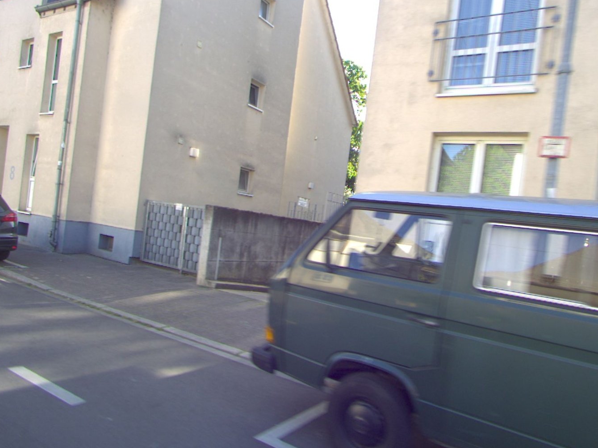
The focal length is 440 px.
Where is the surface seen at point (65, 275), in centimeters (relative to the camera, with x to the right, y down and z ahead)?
(-461, 100, 895)

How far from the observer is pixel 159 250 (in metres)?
11.0

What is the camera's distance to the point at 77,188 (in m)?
12.0

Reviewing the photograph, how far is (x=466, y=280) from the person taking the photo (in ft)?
8.55

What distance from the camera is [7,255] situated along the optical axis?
31.3 feet

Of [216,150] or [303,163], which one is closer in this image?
[216,150]

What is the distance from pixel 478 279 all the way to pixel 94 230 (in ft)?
38.2

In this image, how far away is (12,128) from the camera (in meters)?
13.6

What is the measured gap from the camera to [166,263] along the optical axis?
35.3 feet

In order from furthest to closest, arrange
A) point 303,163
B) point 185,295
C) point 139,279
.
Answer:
point 303,163, point 139,279, point 185,295

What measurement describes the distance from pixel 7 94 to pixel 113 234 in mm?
6194

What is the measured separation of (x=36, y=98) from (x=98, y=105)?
7.30 feet

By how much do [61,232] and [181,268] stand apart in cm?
379

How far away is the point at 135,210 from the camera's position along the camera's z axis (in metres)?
11.2

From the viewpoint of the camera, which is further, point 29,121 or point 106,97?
point 29,121

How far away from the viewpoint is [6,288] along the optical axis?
7475 millimetres

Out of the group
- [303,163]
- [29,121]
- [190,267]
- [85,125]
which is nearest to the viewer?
[190,267]

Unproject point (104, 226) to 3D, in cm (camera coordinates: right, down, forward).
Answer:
(-511, 6, 1189)

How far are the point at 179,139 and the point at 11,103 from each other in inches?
231

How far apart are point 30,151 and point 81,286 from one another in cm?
707

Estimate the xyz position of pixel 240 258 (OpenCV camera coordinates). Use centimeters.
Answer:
(-130, 74, 986)

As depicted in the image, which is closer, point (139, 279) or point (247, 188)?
point (139, 279)

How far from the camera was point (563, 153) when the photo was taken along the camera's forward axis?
4132 mm
